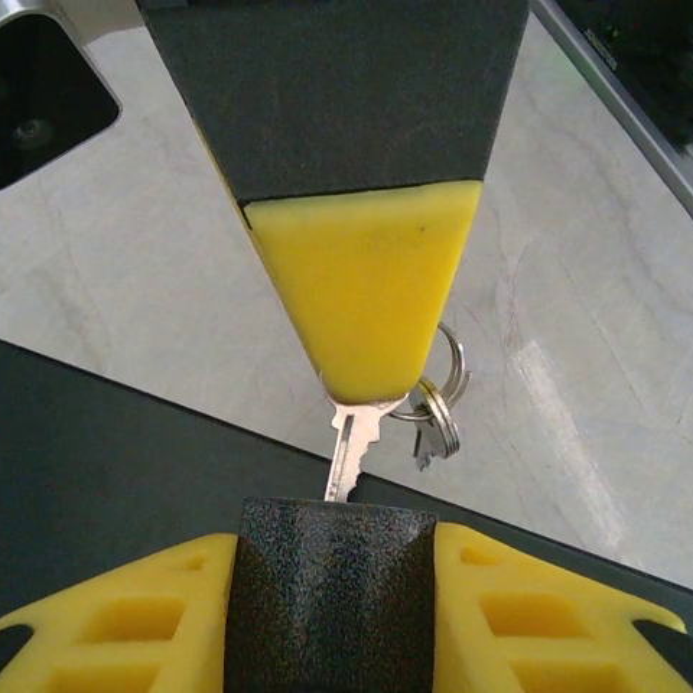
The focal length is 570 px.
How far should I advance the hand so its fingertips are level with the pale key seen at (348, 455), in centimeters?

1.4 cm.

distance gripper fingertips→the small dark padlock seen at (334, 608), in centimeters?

1.1 cm.

